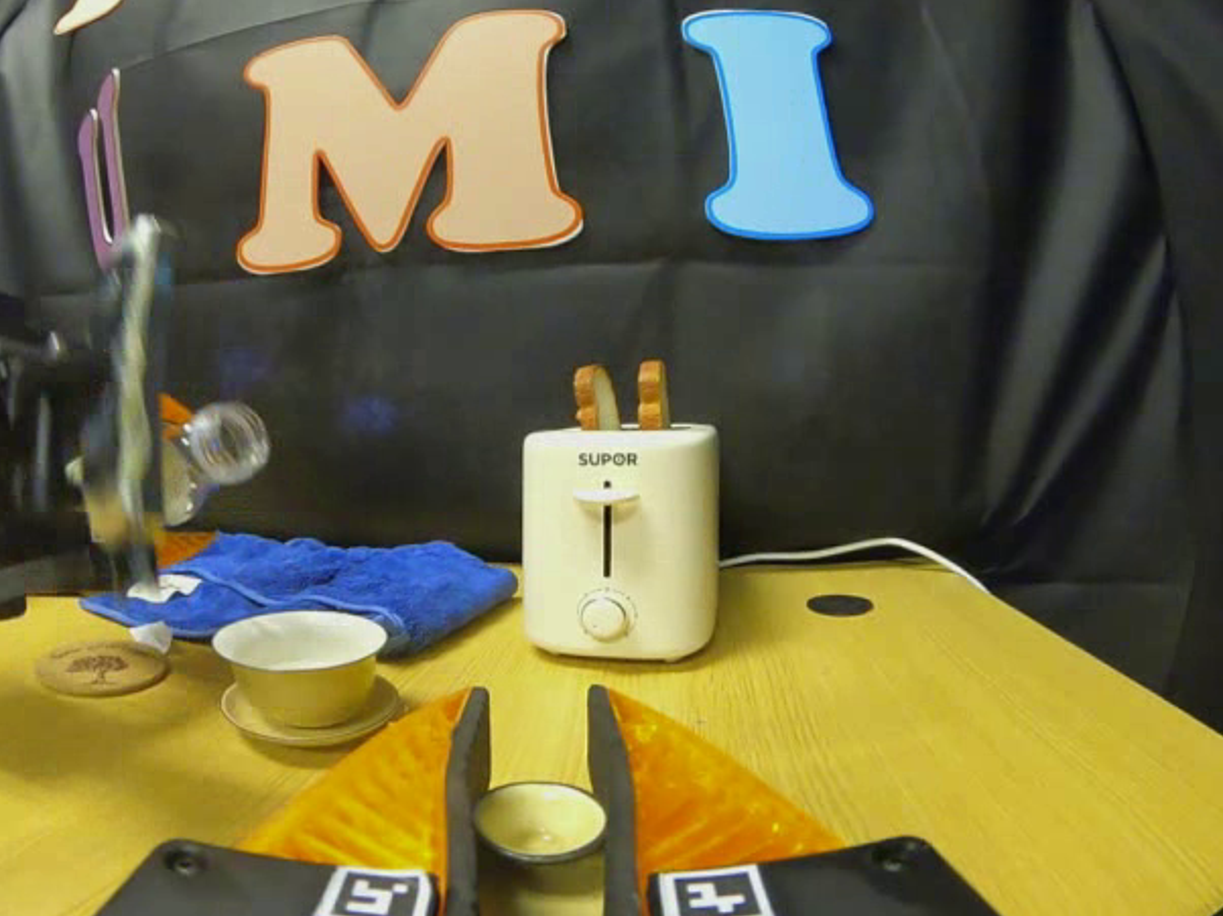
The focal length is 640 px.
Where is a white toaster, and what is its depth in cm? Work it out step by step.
Location: (620, 482)
Opposite edges: (523, 542), (718, 542)
Apparent span = 718 - 523 = 195 px
Physical span ≈ 13.0 cm
Depth = focal length · physical span / apparent span = 640 · 13.0 / 195 = 42.7 cm
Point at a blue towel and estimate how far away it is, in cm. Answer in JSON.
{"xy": [423, 587], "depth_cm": 46.3}
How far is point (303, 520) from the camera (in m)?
0.73
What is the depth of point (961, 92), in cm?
51.1
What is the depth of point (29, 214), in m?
0.75
